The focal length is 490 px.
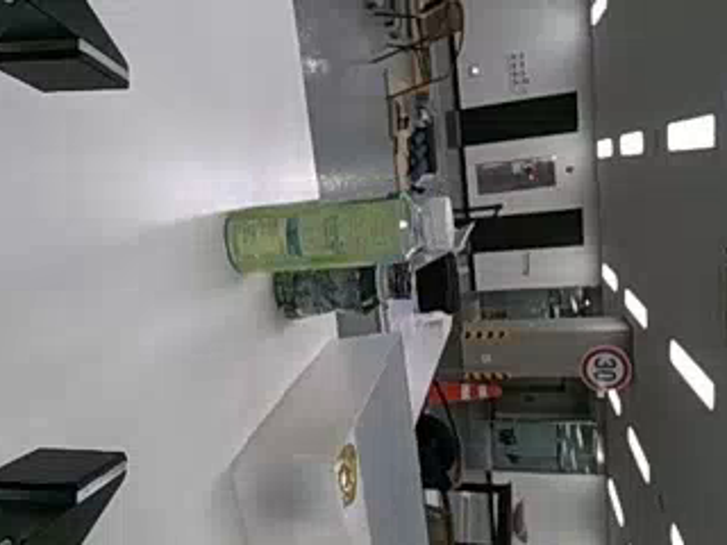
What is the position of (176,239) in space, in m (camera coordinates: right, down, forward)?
(-0.129, -0.023, 0.338)

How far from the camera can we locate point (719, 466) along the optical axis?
4273mm

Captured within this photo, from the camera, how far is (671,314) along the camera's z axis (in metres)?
5.22

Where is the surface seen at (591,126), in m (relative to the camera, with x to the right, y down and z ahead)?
(3.680, -2.367, 7.852)

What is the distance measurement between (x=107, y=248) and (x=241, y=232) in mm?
122

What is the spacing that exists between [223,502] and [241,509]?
29mm

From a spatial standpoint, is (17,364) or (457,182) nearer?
(17,364)

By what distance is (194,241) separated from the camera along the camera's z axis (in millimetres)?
358

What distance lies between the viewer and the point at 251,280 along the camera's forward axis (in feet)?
1.42

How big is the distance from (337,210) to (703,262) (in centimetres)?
503.2

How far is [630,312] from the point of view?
6.84 m

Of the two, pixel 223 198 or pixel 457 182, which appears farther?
pixel 457 182

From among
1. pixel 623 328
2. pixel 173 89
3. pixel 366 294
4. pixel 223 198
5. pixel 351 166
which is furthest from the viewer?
pixel 623 328

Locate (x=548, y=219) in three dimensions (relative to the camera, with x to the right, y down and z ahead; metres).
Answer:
(3.192, -0.923, 8.438)

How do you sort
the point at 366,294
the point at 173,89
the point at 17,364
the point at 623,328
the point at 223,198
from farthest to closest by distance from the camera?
the point at 623,328, the point at 366,294, the point at 223,198, the point at 173,89, the point at 17,364

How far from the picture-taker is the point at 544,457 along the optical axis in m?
8.51

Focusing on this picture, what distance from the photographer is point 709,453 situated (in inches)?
174.51

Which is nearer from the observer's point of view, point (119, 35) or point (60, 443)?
point (60, 443)

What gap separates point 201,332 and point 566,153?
8.71m

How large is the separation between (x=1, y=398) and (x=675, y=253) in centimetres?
588.6

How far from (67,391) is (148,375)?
0.194ft

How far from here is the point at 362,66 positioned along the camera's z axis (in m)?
3.95

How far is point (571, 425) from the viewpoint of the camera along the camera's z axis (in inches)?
330.97
